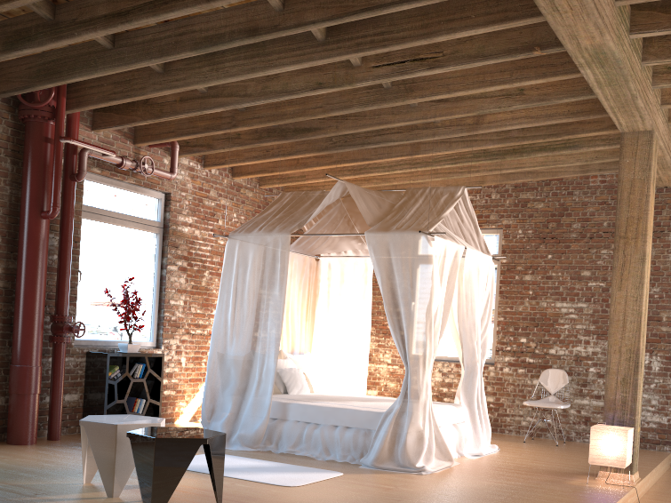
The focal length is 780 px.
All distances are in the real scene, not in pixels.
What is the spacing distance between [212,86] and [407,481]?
4013mm

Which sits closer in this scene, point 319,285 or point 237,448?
point 237,448

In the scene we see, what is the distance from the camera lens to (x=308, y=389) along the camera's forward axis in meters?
8.42

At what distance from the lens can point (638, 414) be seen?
22.4 ft

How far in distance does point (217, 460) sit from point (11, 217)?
12.3 feet

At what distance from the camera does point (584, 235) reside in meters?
9.75

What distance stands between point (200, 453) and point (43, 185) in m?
2.83

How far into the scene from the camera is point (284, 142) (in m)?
8.56

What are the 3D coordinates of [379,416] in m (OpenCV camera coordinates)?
(0.40, 1.49, 7.00)

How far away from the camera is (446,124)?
27.0 feet

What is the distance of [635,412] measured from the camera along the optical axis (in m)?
6.73

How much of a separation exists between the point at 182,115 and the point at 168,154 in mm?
1631

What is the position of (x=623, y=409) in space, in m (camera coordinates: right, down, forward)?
(2.56, 1.39, 6.78)

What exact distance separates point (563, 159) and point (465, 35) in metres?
4.06

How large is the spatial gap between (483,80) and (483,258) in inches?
80.0

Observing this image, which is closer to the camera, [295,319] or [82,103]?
[82,103]

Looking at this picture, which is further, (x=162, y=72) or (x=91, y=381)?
(x=91, y=381)

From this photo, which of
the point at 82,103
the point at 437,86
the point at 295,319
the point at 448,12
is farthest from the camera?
the point at 295,319

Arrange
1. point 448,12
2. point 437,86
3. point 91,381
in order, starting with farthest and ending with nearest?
point 91,381
point 437,86
point 448,12

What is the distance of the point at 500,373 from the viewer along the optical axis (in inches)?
395

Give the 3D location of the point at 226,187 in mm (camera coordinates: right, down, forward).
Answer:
(-1388, -804, 10147)

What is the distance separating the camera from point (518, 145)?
9.05 metres

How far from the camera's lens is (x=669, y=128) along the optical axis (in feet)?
25.7
